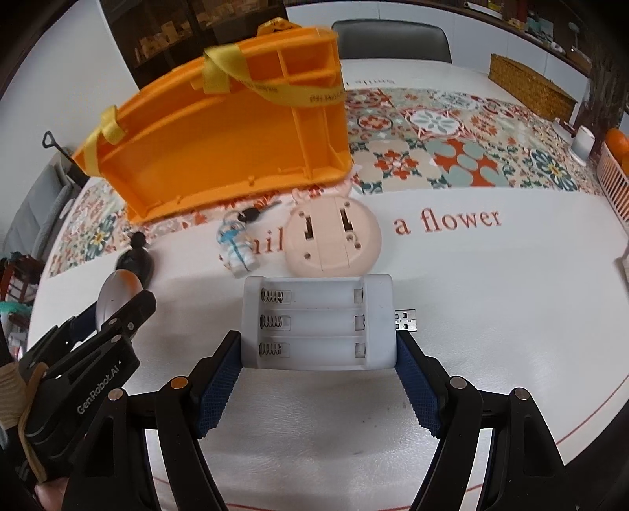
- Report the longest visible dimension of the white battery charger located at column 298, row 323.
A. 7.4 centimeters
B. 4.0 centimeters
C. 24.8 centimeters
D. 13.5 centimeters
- A
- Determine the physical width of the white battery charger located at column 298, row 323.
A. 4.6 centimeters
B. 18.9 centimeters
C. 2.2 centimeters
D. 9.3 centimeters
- A
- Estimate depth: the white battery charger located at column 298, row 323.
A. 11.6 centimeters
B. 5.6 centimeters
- A
